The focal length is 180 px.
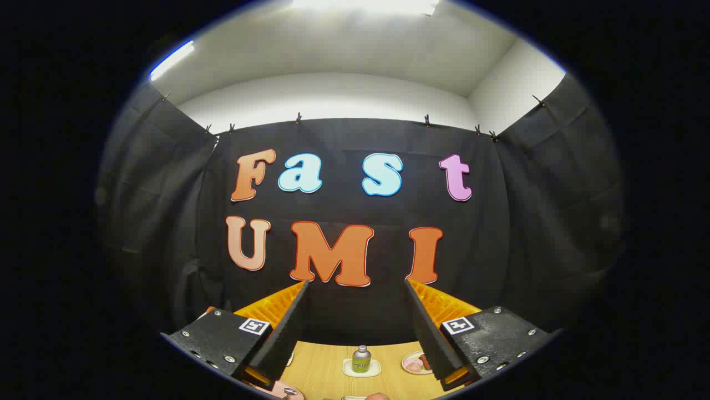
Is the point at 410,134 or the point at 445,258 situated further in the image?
the point at 410,134

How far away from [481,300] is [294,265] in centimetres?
98.3

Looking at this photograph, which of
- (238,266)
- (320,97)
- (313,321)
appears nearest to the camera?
(313,321)

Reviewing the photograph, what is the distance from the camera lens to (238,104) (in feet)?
4.594

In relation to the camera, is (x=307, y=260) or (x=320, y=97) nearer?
(x=307, y=260)

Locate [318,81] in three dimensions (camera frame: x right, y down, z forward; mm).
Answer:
(-465, -1647, 1565)

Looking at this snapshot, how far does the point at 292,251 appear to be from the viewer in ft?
2.528

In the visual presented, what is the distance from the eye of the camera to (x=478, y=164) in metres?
0.843

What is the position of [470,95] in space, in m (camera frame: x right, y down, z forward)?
(1.516, -1.740, 1.653)

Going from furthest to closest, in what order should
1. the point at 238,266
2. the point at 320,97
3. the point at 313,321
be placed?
the point at 320,97, the point at 238,266, the point at 313,321

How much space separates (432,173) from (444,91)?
1.916 meters

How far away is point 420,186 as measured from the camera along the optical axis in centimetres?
81.6

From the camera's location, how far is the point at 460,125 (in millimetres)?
1552

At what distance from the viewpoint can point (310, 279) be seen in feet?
2.396

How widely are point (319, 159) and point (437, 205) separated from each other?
0.633 metres

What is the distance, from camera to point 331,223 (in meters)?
0.783

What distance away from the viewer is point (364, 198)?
0.810 meters

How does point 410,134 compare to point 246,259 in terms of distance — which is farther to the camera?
point 410,134

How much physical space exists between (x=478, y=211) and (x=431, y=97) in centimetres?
175.7

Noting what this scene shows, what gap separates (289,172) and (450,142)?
910mm

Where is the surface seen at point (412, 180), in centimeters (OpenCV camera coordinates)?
(25.3, -14.4, 82.4)

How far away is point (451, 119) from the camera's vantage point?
1567 mm

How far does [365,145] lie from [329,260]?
2.183ft
